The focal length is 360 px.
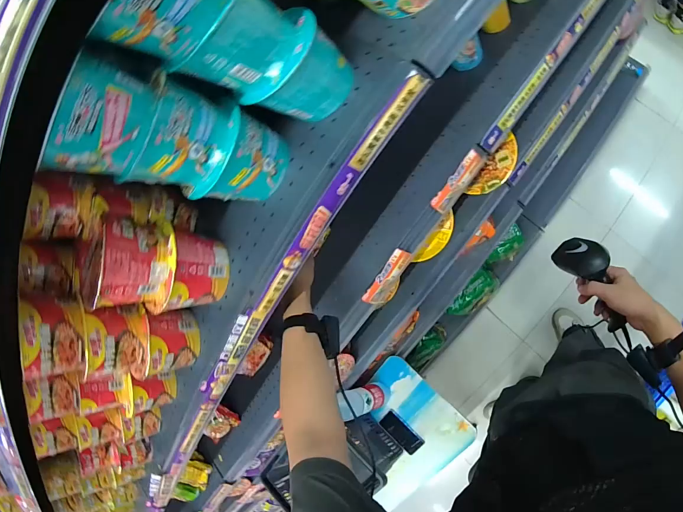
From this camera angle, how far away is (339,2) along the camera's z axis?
0.453 metres

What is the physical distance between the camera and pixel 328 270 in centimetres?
77.6

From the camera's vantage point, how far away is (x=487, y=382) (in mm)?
1374

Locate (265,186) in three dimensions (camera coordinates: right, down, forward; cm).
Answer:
(-10.1, -9.1, 46.3)

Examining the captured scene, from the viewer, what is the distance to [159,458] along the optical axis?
26.77 inches

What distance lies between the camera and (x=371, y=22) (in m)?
0.426

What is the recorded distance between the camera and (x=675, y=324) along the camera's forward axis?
32.4cm

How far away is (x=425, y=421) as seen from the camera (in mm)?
1041

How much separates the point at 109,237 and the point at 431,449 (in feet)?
3.483

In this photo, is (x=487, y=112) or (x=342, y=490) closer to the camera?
(x=342, y=490)

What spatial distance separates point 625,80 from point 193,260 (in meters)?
1.579

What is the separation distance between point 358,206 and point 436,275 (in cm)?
33.0

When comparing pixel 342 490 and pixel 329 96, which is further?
pixel 329 96

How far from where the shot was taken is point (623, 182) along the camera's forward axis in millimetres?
1107

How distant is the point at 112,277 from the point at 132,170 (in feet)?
0.450

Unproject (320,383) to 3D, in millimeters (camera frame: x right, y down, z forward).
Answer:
(-31, 171, 467)

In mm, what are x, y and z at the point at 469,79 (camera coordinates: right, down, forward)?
(243, -349, 619)

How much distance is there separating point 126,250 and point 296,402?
0.288m

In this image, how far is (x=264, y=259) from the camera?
0.488 metres

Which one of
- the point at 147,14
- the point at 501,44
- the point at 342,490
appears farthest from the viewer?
the point at 501,44

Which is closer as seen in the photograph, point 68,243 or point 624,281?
point 624,281

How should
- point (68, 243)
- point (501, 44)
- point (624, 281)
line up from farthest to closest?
point (501, 44) > point (68, 243) > point (624, 281)

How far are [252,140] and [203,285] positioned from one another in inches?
8.42
